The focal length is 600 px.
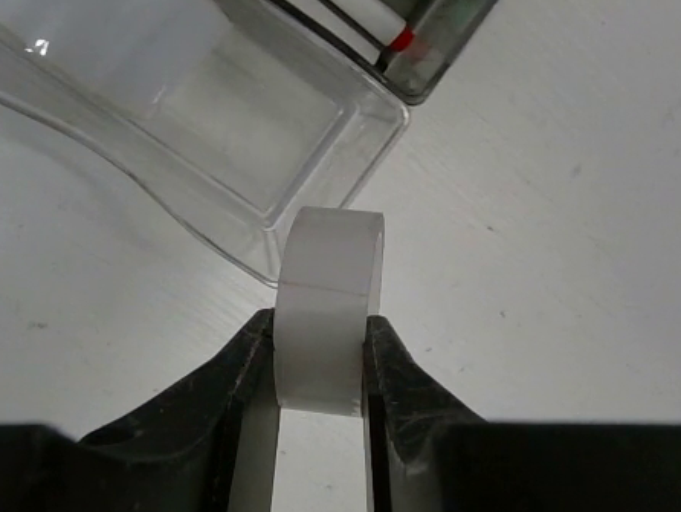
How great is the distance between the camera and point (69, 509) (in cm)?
4.5

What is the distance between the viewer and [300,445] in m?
0.313

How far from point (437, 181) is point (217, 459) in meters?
0.226

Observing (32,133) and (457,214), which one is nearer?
(32,133)

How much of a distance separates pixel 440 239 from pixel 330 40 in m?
0.125

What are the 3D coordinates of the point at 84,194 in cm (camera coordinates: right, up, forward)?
(-11.1, 2.6, 26.0)

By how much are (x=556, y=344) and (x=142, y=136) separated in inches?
9.23

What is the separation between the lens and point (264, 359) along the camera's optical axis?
4.63 inches

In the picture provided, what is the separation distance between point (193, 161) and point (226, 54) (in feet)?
0.156

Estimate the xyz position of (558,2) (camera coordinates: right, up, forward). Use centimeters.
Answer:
(9.9, 11.6, 27.2)

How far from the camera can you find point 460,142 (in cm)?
28.2

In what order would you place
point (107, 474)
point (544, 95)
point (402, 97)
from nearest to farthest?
point (107, 474)
point (402, 97)
point (544, 95)

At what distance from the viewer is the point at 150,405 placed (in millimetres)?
89

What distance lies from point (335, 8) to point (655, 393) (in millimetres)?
279

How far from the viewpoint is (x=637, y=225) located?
0.311 meters

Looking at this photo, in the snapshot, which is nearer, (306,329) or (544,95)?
(306,329)

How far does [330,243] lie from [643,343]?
26.4 cm

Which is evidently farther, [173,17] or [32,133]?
[32,133]

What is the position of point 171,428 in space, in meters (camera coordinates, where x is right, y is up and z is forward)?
(-0.022, -0.023, 0.078)

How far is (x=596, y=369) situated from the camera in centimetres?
33.3

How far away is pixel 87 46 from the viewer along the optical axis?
0.168m

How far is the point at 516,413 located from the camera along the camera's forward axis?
331 millimetres

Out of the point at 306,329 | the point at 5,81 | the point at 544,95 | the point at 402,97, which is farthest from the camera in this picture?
the point at 544,95
